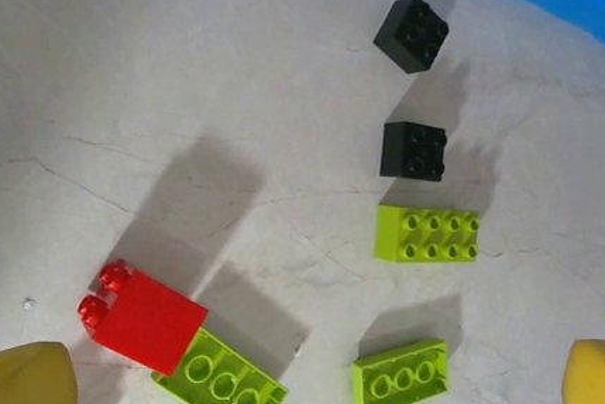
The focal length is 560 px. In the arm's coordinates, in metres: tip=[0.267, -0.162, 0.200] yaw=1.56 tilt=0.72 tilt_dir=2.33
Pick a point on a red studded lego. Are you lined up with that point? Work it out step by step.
Red studded lego: pixel (138, 317)
Going straight down, the gripper lands at: (97, 252)
Offset right in the picture ≈ 0.011 m
Offset up in the picture ≈ -0.024 m
Picture right, in the arm's axes = (cos(yaw), sin(yaw)) = (cos(1.56), sin(1.56)) = (0.011, 1.000)
Picture up, in the arm's axes = (-sin(yaw), cos(yaw)) = (-1.000, 0.011)
Move = offset right × picture right + offset up × picture up = 0.011 × (0.011, 1.000) + (-0.024) × (-1.000, 0.011) = (0.024, 0.011) m
New position = tip + move = (0.267, -0.162) + (0.024, 0.011) = (0.291, -0.151) m
Distance to move = √(0.024² + 0.011²) = 0.026 m
Lined up (within 0.02 m)? 0.026 ≥ 0.02, so no
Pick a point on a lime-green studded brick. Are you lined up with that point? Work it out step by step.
Lime-green studded brick: pixel (216, 380)
Going straight down, the gripper lands at: (97, 252)
Offset right in the picture ≈ 0.053 m
Offset up in the picture ≈ -0.064 m
Picture right, in the arm's axes = (cos(yaw), sin(yaw)) = (cos(1.56), sin(1.56)) = (0.011, 1.000)
Picture up, in the arm's axes = (-sin(yaw), cos(yaw)) = (-1.000, 0.011)
Move = offset right × picture right + offset up × picture up = 0.053 × (0.011, 1.000) + (-0.064) × (-1.000, 0.011) = (0.065, 0.052) m
New position = tip + move = (0.267, -0.162) + (0.065, 0.052) = (0.332, -0.110) m
Distance to move = √(0.065² + 0.052²) = 0.083 m
Lined up (within 0.02 m)? 0.083 ≥ 0.02, so no
